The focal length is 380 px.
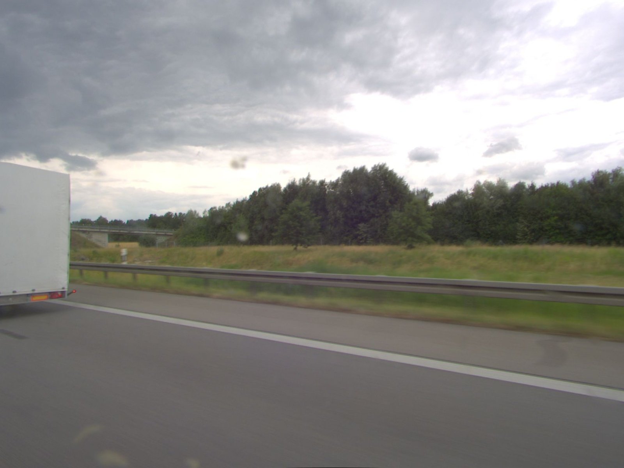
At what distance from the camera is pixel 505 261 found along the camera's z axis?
38146 millimetres

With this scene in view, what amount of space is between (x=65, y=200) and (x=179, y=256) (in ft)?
190

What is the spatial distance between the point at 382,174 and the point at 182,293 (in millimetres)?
63210

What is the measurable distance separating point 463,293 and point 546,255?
3709cm

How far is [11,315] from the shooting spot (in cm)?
835

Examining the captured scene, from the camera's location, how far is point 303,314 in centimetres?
819

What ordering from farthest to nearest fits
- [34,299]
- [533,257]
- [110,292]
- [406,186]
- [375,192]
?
[406,186] → [375,192] → [533,257] → [110,292] → [34,299]

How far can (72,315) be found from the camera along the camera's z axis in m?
8.19

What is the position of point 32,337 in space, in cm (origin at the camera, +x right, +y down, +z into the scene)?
(-446, 160, 635)

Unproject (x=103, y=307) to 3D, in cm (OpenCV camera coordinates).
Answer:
(-492, 167, 931)

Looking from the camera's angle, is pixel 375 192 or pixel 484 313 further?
pixel 375 192

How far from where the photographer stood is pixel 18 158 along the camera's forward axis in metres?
7.21

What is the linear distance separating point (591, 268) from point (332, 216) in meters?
45.5

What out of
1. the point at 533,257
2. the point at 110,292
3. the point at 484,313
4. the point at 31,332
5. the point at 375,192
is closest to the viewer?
the point at 31,332

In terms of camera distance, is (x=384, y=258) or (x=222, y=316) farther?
(x=384, y=258)

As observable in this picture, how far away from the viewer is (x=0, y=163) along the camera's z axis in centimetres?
699

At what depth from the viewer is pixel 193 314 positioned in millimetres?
8283

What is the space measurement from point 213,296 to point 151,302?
5.23 ft

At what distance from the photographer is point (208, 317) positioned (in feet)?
25.5

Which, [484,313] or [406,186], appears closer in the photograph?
[484,313]

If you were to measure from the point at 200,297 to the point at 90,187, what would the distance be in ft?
12.8

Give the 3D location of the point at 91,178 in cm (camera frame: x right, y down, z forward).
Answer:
(-460, -112, 828)

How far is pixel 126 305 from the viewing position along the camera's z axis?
9472mm
